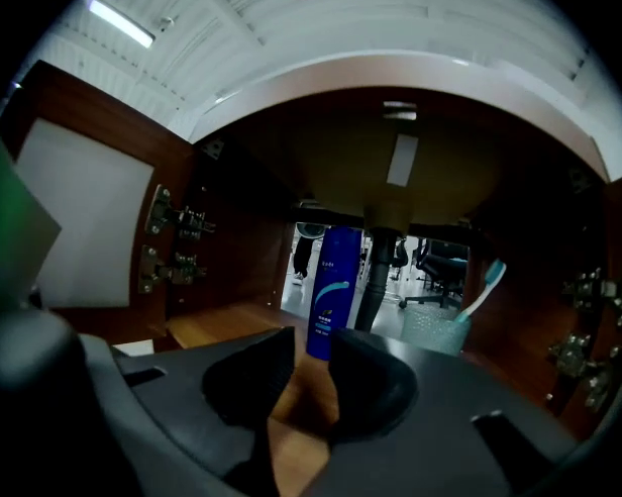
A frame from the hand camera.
Looking at this photo, would you say the spot at (375, 170) is nearer to the camera than the dark drain pipe? (Use "N/A" if it's out of view.) Answer: yes
